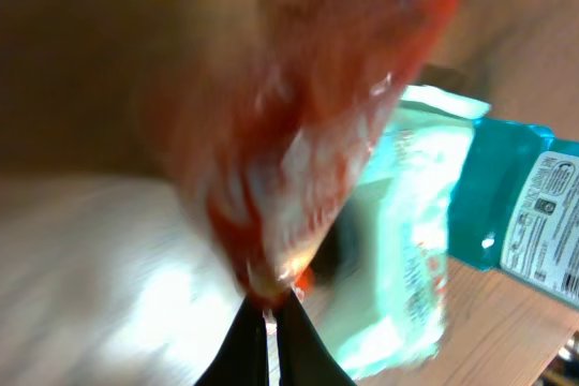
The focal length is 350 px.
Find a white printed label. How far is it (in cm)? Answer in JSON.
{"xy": [555, 255], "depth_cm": 14.4}
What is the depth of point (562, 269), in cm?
14.3
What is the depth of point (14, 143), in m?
0.094
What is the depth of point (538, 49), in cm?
19.7
